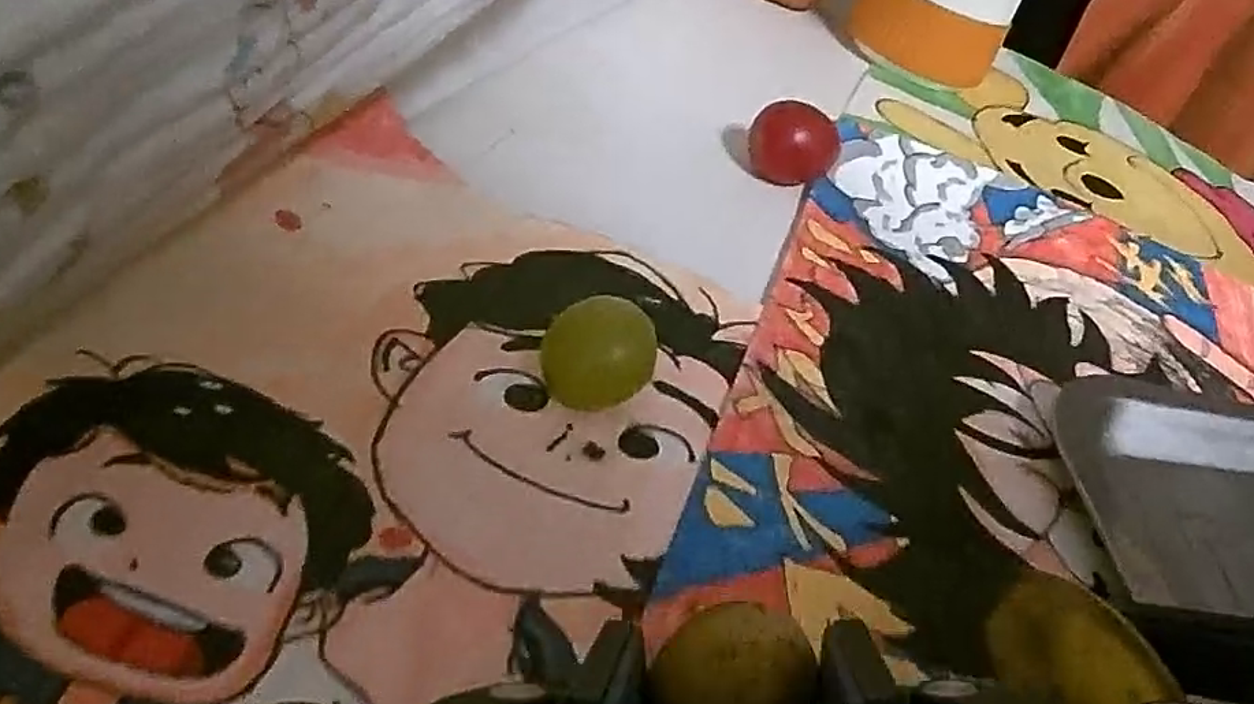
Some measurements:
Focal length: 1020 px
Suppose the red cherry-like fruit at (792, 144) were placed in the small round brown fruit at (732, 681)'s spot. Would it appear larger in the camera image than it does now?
Yes
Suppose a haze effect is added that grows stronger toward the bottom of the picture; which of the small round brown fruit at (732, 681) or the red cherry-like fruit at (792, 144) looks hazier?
The small round brown fruit
